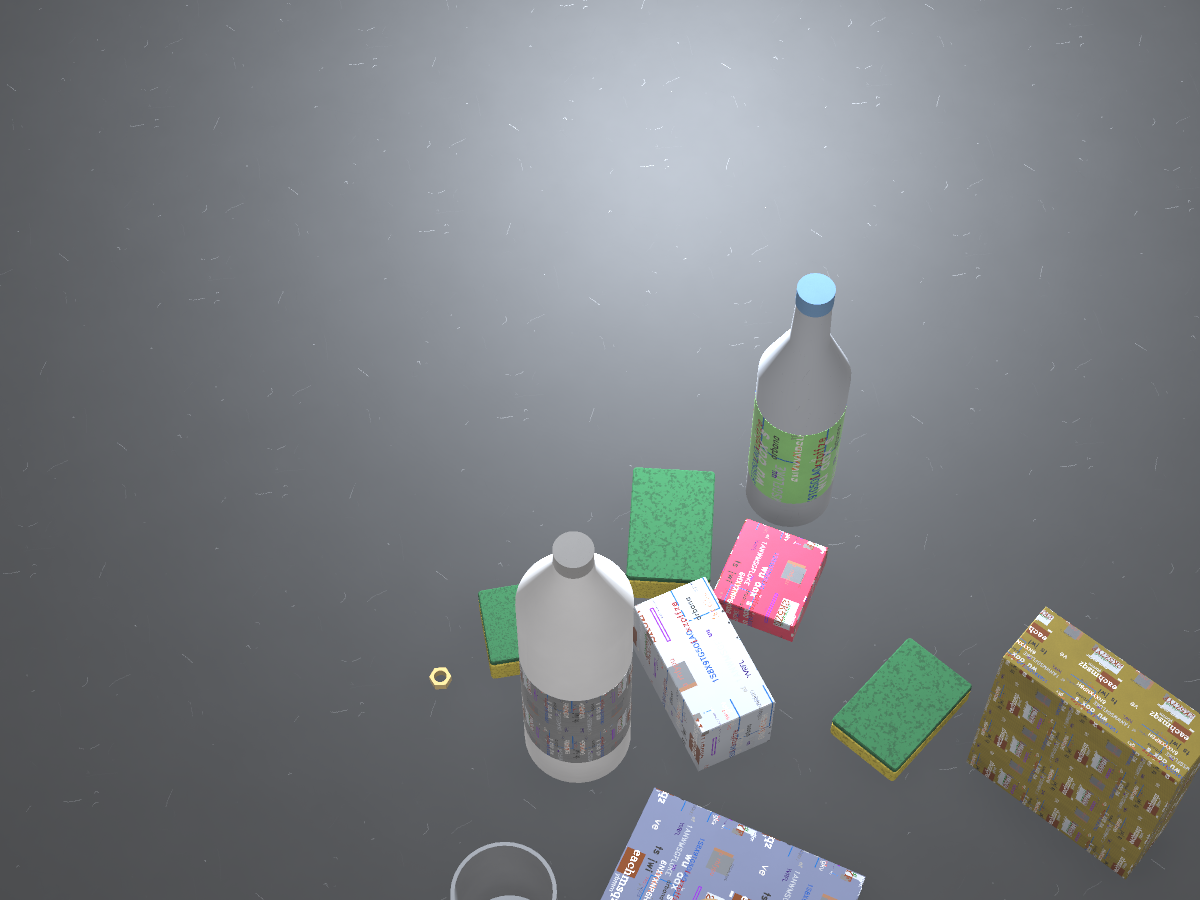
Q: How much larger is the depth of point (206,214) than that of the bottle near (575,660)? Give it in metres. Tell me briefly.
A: My estimate is 0.50 m.
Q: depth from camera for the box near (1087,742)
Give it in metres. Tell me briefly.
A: It's 1.63 m away.
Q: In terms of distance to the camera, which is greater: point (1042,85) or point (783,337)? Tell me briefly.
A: Farther: point (1042,85)
